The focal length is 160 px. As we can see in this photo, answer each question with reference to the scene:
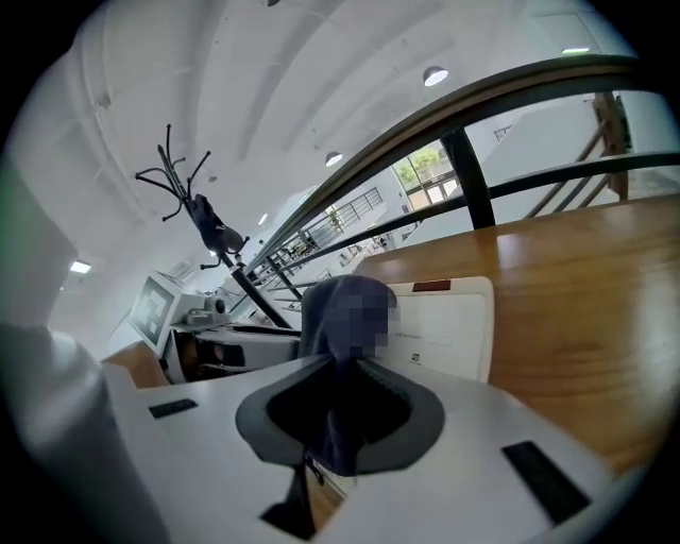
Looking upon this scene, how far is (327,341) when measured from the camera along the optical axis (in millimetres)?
106

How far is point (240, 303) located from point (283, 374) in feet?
6.56

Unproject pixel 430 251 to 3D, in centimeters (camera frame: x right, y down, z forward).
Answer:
(20.6, -5.7, 33.8)

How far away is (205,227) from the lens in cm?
51.0

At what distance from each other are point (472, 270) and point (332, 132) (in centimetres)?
615.5

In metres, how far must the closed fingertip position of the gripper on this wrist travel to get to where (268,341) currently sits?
0.06

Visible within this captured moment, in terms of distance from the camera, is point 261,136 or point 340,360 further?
point 261,136

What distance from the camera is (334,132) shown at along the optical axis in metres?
4.22

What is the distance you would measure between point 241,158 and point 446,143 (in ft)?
16.71

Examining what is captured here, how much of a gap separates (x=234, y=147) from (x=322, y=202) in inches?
180.62

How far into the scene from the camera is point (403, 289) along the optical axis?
175 millimetres

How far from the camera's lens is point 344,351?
10.0 centimetres

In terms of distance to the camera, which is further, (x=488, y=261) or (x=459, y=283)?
(x=488, y=261)

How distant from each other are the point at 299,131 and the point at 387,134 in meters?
5.36

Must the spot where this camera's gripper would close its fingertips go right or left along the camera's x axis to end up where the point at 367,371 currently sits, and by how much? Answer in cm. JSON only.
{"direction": "right", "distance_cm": 2.2}

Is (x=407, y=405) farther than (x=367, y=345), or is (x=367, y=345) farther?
(x=367, y=345)

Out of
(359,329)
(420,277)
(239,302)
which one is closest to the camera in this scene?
(359,329)

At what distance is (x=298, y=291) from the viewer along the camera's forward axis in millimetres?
1569

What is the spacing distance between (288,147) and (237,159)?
1.61 metres

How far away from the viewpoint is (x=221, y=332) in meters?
0.13

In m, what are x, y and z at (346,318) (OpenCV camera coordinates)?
(0.004, 0.029, 0.110)

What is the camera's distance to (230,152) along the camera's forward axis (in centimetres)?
295.9

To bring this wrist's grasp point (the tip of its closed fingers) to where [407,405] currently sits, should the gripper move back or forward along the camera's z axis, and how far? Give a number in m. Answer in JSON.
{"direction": "back", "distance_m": 0.051}

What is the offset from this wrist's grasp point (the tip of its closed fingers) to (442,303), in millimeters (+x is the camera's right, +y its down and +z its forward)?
(99, -28, 24)

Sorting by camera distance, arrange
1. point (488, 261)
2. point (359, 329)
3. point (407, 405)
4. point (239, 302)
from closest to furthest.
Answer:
point (407, 405), point (359, 329), point (488, 261), point (239, 302)

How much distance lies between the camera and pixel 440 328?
0.386ft

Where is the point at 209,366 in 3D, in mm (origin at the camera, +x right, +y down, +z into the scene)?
(-122, 84, 113)
